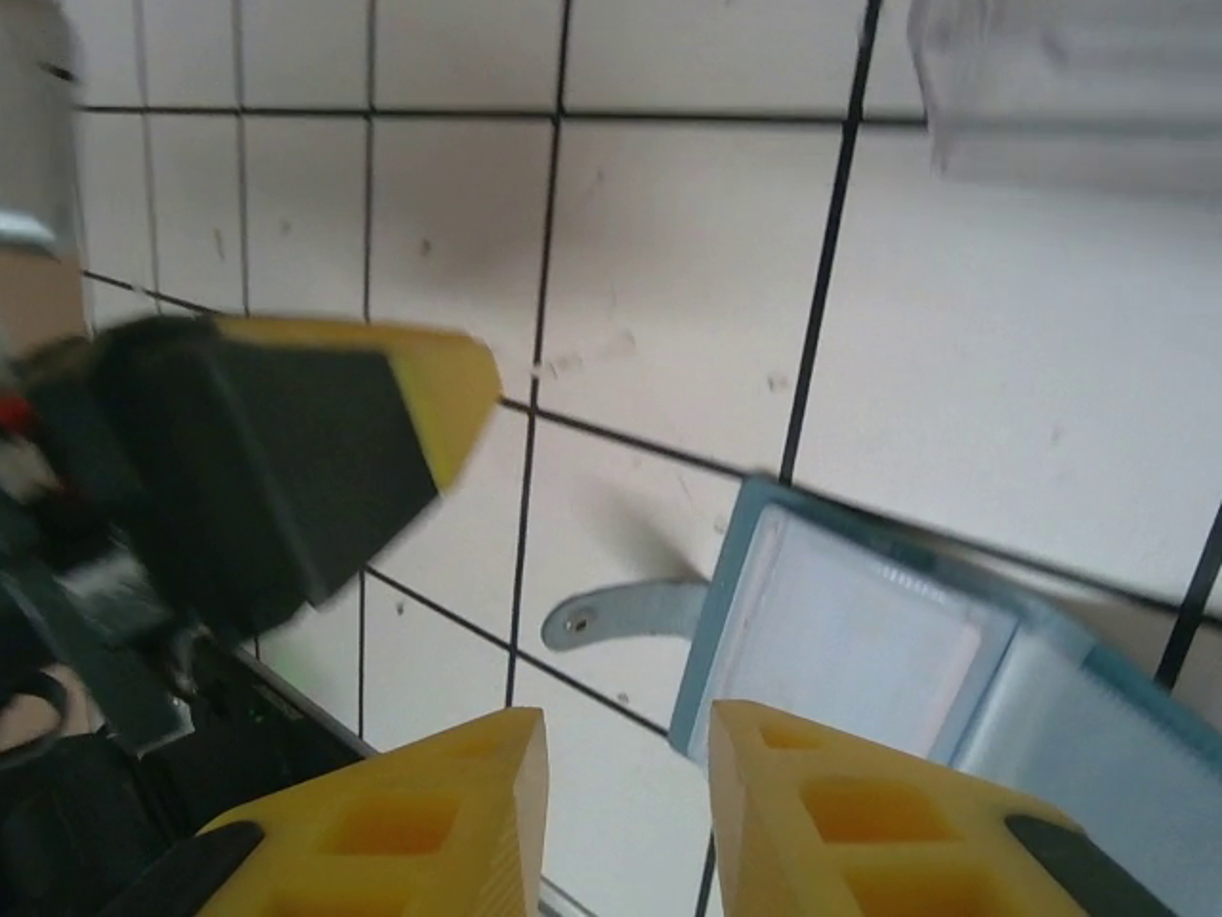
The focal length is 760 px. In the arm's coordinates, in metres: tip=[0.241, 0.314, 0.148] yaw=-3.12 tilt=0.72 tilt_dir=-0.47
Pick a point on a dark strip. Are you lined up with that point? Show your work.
Dark strip: at (850, 128)
Going straight down, the gripper lands at: (934, 531)
Gap right in the picture ~ -0.023 m
Gap up in the picture ~ 0.104 m
Picture right, in the arm's axes = (cos(yaw), sin(yaw)) = (cos(-3.12), sin(-3.12)) = (-1.000, -0.022)
Picture up, in the arm's axes = (-sin(yaw), cos(yaw)) = (0.022, -1.000)
Move = gap right * picture right + gap up * picture up = -0.023 * (-1.000, -0.022) + 0.104 * (0.022, -1.000) = (0.025, -0.103) m
Goal = tip + move = (0.241, 0.314) + (0.025, -0.103) = (0.266, 0.211) m
Distance to move = sqrt(0.025**2 + (-0.103)**2) = 0.106 m
Lined up (within 0.02 m)? 0.106 >= 0.02, so no
